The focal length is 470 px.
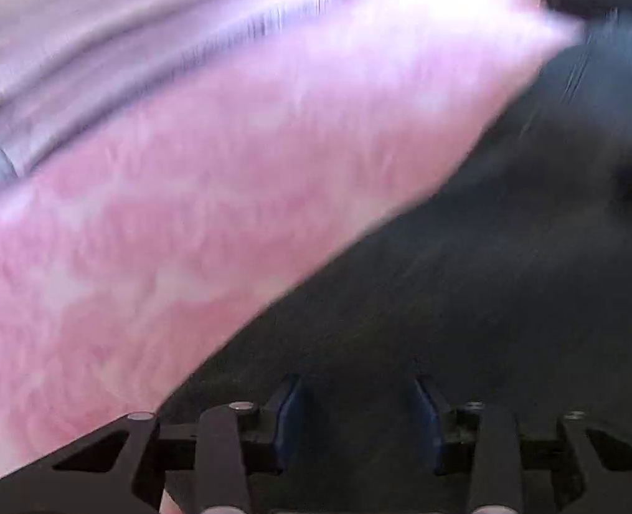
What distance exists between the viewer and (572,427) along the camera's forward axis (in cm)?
7.7

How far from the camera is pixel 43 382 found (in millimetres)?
249

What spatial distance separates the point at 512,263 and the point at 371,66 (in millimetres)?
383

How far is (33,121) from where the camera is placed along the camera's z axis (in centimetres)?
49.2

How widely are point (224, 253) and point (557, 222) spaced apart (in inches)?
8.04

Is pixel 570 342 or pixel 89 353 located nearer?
pixel 570 342

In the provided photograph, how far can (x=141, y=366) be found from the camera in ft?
0.80

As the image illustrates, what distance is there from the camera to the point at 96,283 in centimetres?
30.9

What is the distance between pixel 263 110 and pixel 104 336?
0.29 meters

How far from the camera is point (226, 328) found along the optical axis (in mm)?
251

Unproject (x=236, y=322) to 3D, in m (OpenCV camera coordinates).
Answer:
(-0.044, 0.036, 0.254)

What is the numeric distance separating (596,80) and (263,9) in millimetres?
553

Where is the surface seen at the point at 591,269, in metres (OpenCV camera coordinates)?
(0.119, 0.005, 0.175)

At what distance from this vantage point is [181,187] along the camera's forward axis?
0.38 metres

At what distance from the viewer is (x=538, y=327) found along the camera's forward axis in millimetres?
159

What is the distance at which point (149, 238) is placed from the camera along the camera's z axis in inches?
13.18

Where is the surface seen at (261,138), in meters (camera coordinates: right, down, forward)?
(-0.051, -0.109, 0.414)

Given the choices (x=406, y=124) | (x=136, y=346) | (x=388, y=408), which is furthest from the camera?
(x=406, y=124)

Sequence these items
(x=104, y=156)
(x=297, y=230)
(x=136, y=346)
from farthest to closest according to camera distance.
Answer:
(x=104, y=156)
(x=297, y=230)
(x=136, y=346)

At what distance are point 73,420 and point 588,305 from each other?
0.867 feet

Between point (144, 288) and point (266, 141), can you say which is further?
point (266, 141)

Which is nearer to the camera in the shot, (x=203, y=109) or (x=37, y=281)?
(x=37, y=281)

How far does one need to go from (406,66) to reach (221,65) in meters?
0.28
